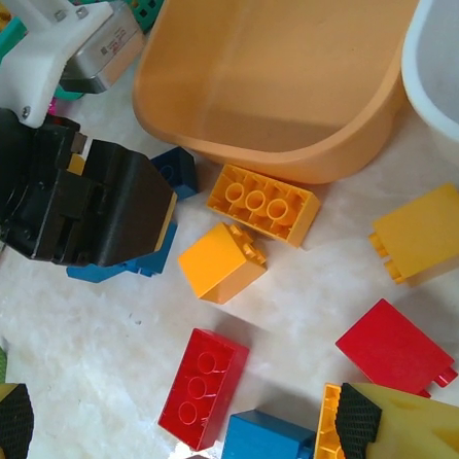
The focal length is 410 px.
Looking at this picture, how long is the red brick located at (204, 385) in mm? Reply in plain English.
Roughly 66 millimetres.
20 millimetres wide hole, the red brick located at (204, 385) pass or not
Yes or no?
No
